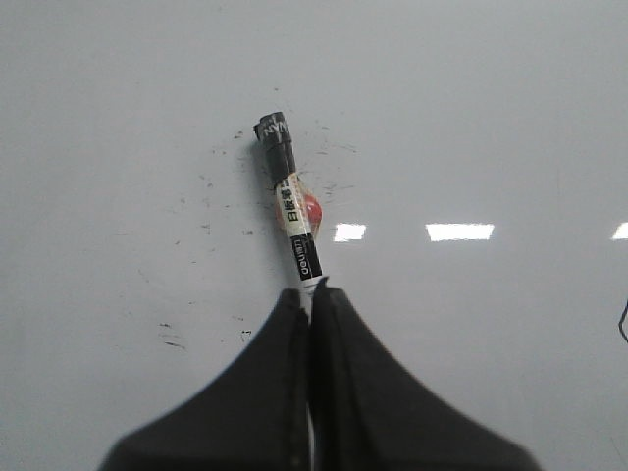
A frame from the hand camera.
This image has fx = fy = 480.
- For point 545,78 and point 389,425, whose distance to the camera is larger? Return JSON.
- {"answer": "point 545,78"}
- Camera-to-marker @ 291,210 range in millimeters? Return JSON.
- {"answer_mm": 300}
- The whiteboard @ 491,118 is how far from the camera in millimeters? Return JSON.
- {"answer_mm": 335}
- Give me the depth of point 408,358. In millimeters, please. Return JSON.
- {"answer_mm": 318}
